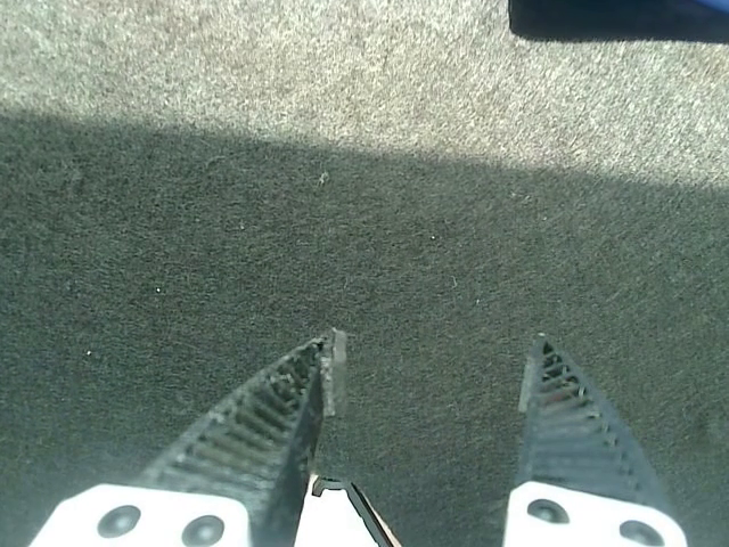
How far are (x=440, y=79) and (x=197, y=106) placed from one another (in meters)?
0.094

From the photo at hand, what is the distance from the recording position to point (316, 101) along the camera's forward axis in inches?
7.85

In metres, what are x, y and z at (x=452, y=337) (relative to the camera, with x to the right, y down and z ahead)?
(0.039, 0.030, 0.219)

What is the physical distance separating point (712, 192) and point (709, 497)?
140 mm

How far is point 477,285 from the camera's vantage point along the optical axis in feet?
0.705

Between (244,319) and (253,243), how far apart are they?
32 millimetres

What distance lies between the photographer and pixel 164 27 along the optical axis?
0.193m

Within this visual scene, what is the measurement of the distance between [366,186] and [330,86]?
0.132 feet

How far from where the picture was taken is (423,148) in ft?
0.668

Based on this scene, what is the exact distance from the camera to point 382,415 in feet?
0.739

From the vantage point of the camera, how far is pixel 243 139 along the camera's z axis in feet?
0.661

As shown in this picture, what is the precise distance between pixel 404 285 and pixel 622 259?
0.296 ft

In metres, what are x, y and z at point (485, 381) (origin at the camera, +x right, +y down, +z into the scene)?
(0.054, 0.049, 0.223)

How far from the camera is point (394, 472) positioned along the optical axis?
0.231 meters

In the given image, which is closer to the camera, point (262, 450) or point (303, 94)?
point (262, 450)

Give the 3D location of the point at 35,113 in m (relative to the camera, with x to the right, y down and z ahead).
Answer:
(-0.123, -0.058, 0.197)

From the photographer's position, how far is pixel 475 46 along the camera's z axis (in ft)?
0.645

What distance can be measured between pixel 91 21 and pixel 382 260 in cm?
14.1

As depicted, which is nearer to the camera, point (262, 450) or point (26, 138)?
point (262, 450)

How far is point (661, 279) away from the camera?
0.710ft

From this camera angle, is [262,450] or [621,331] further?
[621,331]
